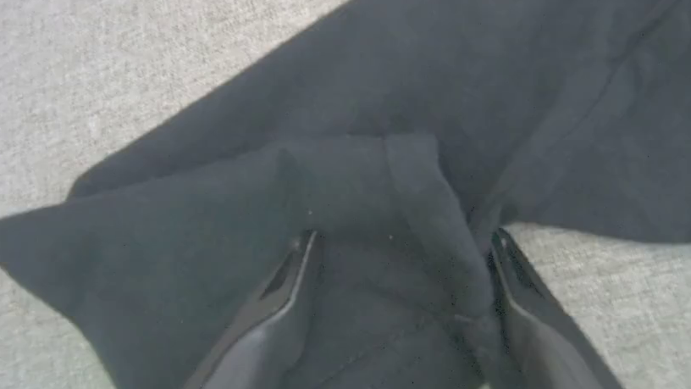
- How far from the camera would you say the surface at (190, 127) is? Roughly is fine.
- I'd estimate 0.13m.
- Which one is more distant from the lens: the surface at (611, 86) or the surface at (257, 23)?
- The surface at (257, 23) is deeper.
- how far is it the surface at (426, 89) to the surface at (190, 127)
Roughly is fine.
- It's about 0.07m.
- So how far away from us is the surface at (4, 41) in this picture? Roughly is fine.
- Estimated at 0.17m.
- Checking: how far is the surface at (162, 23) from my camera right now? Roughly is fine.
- 0.15m from the camera.
